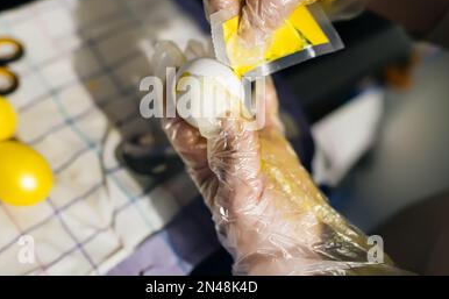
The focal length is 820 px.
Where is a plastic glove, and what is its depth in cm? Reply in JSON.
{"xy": [268, 201], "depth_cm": 52.1}
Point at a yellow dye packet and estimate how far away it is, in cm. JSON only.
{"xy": [282, 43], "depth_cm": 52.7}
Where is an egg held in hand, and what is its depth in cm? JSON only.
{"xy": [208, 93], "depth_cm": 51.0}
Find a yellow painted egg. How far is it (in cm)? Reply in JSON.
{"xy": [16, 173], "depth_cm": 55.9}
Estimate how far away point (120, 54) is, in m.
0.670
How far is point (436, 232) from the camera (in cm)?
58.5
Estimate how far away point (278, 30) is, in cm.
52.7
